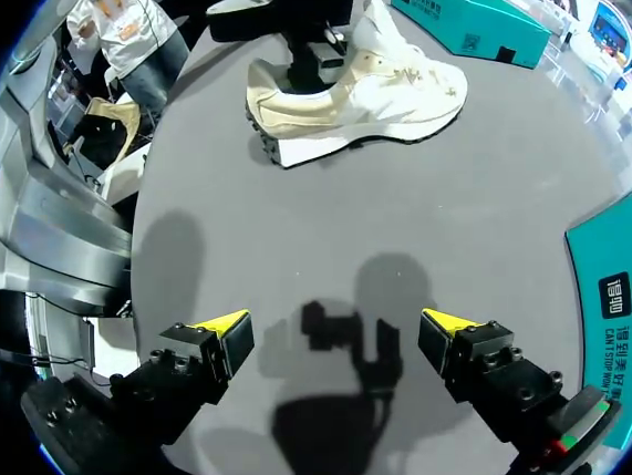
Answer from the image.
**Question:** Is the shoe seen at (x=359, y=86) less than 3 inches away from where the picture was taken?
**Answer:** Nope

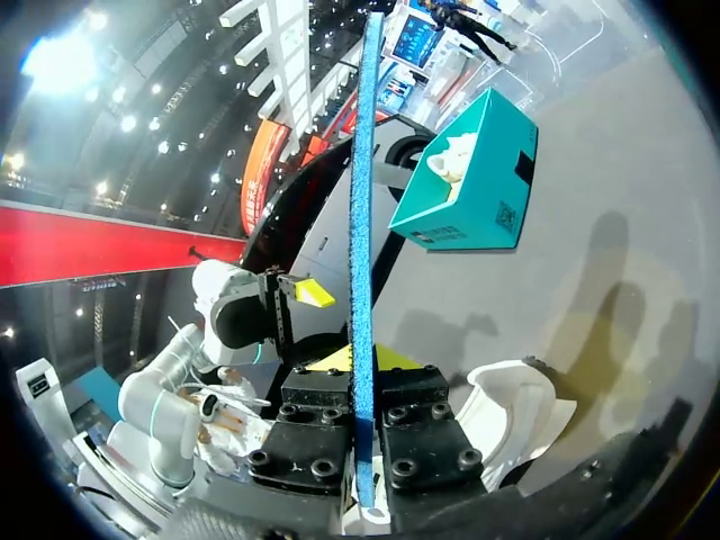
**Question:** Is point (x=339, y=206) less than 50 inches away from where the picture was taken?
**Answer:** Nope

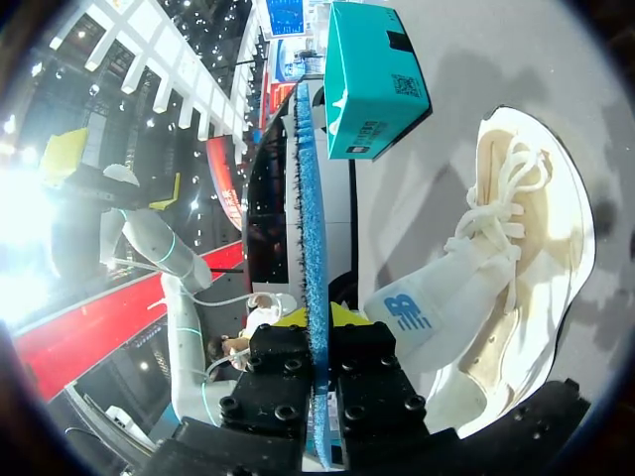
**Question:** Is point (x=365, y=260) less than 60 inches away from where the picture was taken?
**Answer:** Yep

